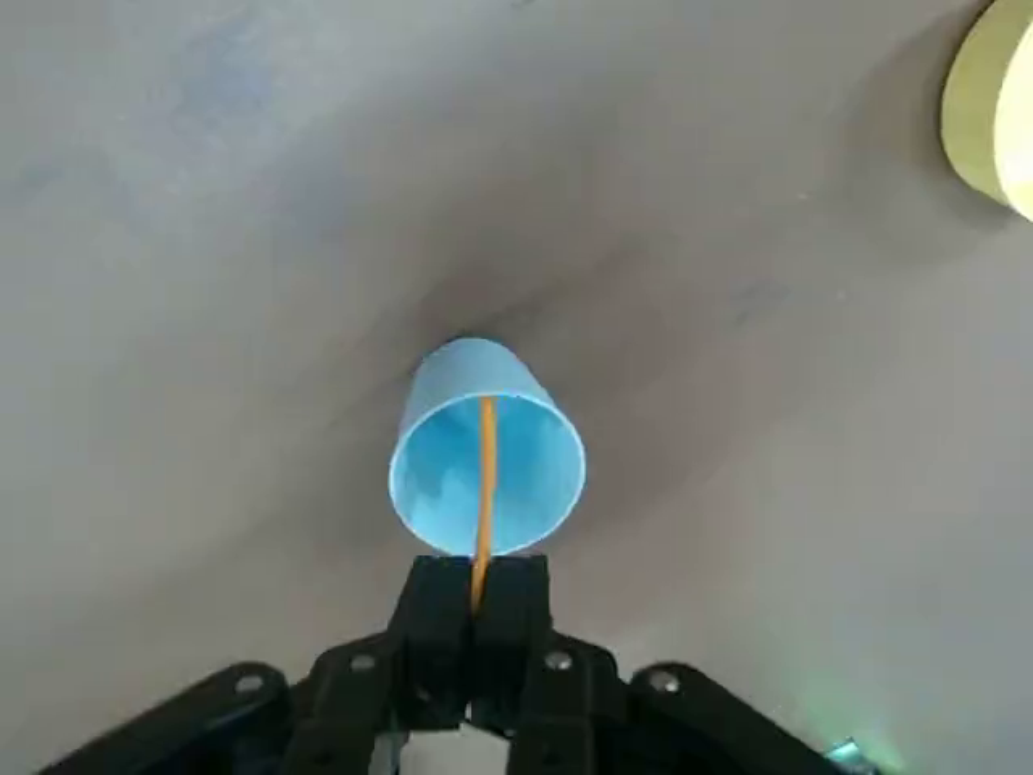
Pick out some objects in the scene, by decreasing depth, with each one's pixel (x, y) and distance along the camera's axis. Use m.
1. light blue cup: [434, 477]; 0.283 m
2. yellow cup: [986, 120]; 0.257 m

